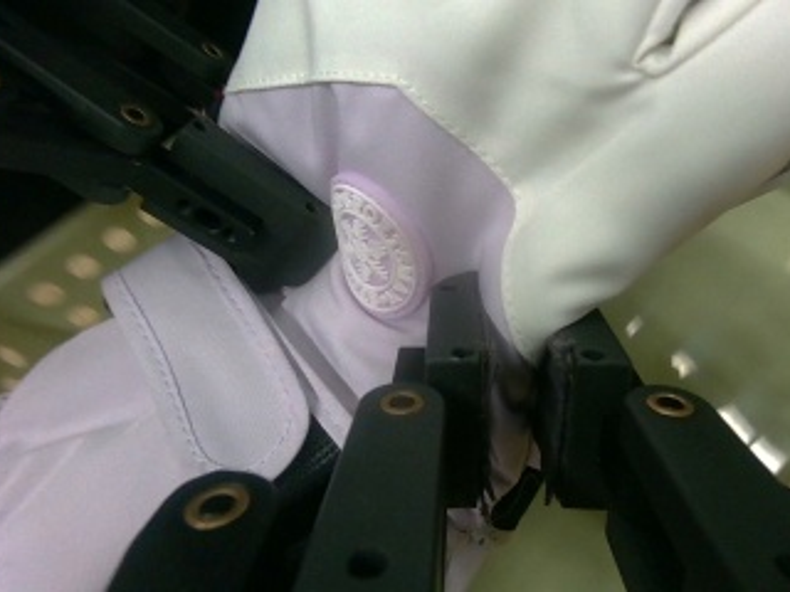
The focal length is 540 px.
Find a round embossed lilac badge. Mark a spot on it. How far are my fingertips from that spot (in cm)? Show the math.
Where the fingertips would meet: pixel (493, 326), depth ~ 11.2 cm
Round embossed lilac badge: pixel (376, 250), depth ~ 9.2 cm
Forward = object depth - fingertip depth = 9.2 - 11.2 = -2.0 cm
Right of the fingertips ~ -2.1 cm
Down from the fingertips ~ -1.4 cm
Distance = sqrt(forward**2 + right**2 + down**2) = sqrt((-2.0)**2 + (-2.1)**2 + (-1.4)**2) = 3.2 cm
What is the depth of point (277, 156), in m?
0.10
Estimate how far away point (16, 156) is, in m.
0.09
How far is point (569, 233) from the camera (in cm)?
8.1
